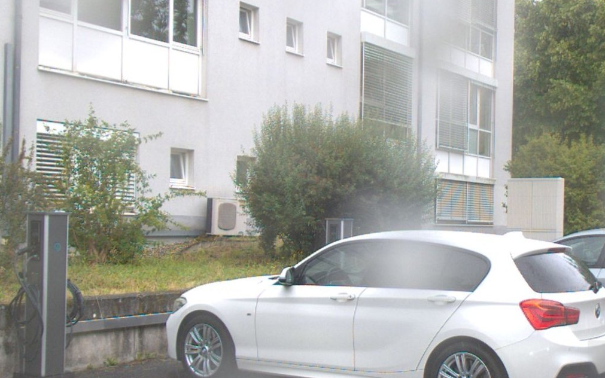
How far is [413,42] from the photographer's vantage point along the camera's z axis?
27.0 m

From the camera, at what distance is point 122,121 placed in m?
17.7

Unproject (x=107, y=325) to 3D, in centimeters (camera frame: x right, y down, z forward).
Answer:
(-193, 130, 979)

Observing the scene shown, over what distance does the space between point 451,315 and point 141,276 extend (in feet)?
19.5

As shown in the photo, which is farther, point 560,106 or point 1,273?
point 560,106

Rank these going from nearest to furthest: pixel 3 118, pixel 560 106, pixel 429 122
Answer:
pixel 3 118, pixel 429 122, pixel 560 106

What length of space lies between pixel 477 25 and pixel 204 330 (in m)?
23.7

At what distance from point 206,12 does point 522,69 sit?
23.3 meters

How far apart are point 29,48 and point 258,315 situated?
29.6 feet

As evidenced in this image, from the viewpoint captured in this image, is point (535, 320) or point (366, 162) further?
point (366, 162)

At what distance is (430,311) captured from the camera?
7.60 metres

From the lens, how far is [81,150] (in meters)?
14.7

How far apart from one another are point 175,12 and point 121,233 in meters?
5.85

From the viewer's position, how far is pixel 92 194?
14.3 m

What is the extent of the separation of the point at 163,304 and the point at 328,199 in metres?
5.55

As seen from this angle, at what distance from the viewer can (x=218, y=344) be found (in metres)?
8.93

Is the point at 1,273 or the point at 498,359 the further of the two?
the point at 1,273

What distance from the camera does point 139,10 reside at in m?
21.5

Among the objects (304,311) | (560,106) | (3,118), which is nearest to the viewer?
(304,311)

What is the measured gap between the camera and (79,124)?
16868mm

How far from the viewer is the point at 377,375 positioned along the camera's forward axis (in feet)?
25.8

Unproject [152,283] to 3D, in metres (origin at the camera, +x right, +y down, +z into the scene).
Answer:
(-1.76, 1.07, 11.60)

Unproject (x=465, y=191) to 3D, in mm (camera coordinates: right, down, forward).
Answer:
(5097, 60, 29909)
